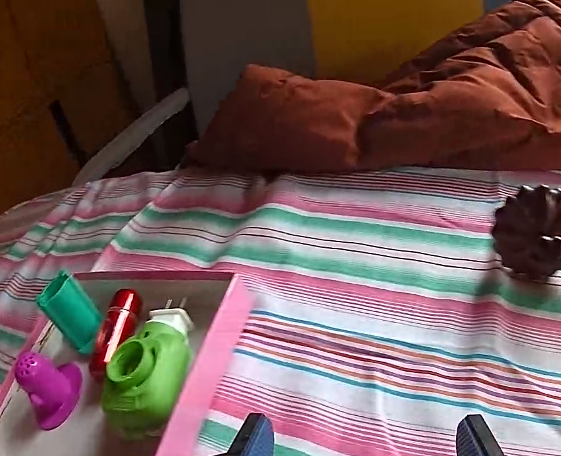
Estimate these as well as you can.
Is a teal holder in the frame?
Yep
is point (530,109) closer than 0.6 m to the camera
Yep
depth of point (522,252)
In m, please. No need to be exact.
0.20 m.
Locate the brown quilt with one point.
(461,92)
Which of the brown fluted mould and point (333,143) is at the greater distance from the camera?
Farther: point (333,143)
